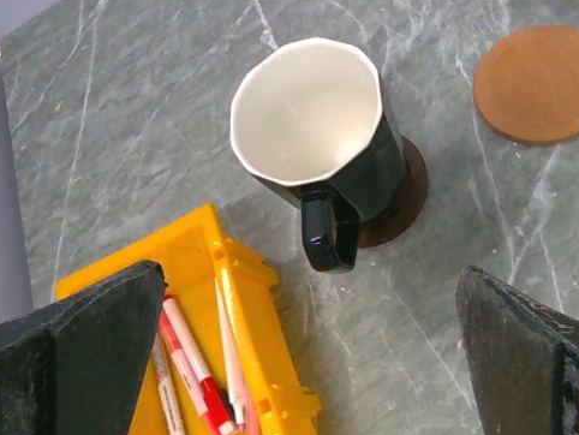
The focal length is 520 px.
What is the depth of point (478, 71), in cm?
36.5
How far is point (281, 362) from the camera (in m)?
0.321
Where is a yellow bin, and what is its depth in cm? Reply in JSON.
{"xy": [189, 246], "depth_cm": 33.4}
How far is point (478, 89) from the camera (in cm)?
36.1
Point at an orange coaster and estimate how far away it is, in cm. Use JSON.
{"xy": [547, 70], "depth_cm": 34.9}
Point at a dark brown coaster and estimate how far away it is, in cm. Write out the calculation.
Location: (398, 216)
Opposite edges: (379, 244), (421, 154)
Apparent size = √((421 − 379)² + (244 − 154)²) = 99 px
Real size ≈ 6.9 cm
Distance = focal length × real size ÷ apparent size = 520 × 6.9 ÷ 99 = 36.2 cm
